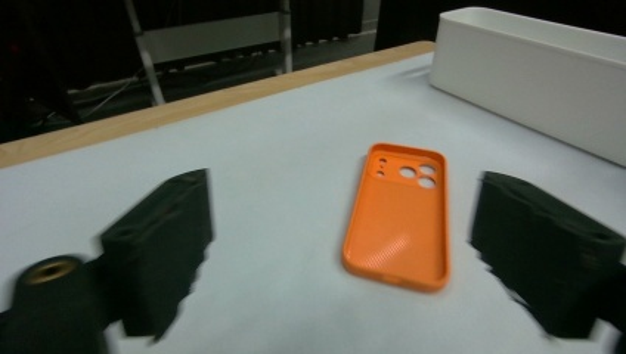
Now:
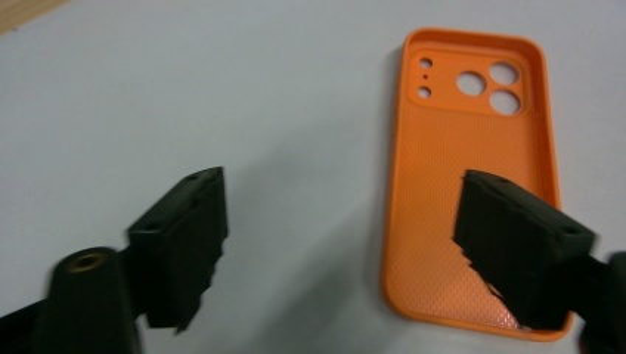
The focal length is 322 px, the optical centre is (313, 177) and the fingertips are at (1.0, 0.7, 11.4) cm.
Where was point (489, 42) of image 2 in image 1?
[419, 153]
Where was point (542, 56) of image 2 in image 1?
[445, 160]
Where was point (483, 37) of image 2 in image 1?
[414, 150]
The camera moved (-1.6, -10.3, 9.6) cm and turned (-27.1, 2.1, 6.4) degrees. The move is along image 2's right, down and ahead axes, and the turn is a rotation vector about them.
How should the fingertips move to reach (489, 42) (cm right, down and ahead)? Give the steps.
In image 1: (419, 153)
Lens distortion: small
Without the rotation = (419, 153) rotated by (27.1, -2.1, -6.4) degrees = (410, -32)
Parallax in x = 410 − 489 = -79 px
Pixels from centre = 410 − 313 = 97 px
Depth = (focal length × move right − pixels from centre × move ahead) / parallax = (322 × (-1.6) − 97 × 9.6) / (-79) = (-515.2 − 931.2) / (-79) = -1446.4 / (-79) = 18.3 cm
Right of the camera ≈ 10.1 cm
Down from the camera ≈ -7.9 cm
From the fingertips = (right, down, depth) − fingertips = (10.1, -7.9, 18.3) − (1.0, 0.7, 11.4) = (9.1, -8.6, 6.9) cm
Between the fingers? no
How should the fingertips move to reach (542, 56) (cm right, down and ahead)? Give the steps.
In image 1: (445, 160)
Lens distortion: small
Without the rotation = (445, 160) rotated by (27.1, -2.1, -6.4) degrees = (439, -25)
Parallax in x = 439 − 542 = -103 px
Pixels from centre = 439 − 313 = 126 px
Depth = (focal length × move right − pixels from centre × move ahead) / parallax = (322 × (-1.6) − 126 × 9.6) / (-103) = (-515.2 − 1209.6) / (-103) = -1724.8 / (-103) = 16.7 cm
Right of the camera ≈ 12.0 cm
Down from the camera ≈ -6.4 cm
From the fingertips = (right, down, depth) − fingertips = (12.0, -6.4, 16.7) − (1.0, 0.7, 11.4) = (11.0, -7.1, 5.3) cm
Between the fingers? no
